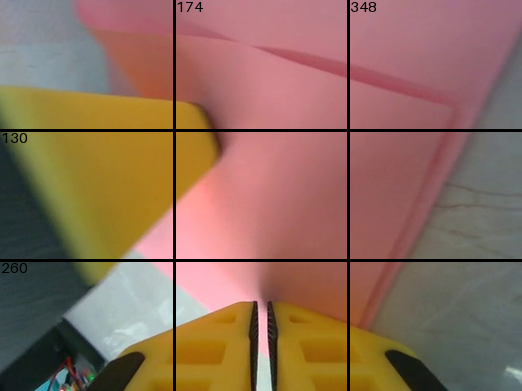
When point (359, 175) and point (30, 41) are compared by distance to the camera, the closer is point (359, 175).
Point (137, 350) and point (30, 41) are 12.9 centimetres apart.
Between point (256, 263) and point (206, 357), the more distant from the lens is point (256, 263).
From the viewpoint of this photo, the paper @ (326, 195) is 6.7 centimetres away.
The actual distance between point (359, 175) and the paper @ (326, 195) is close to 0.9 centimetres.
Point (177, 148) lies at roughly 6.8 centimetres from the camera.
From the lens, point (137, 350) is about 6.3 centimetres away.
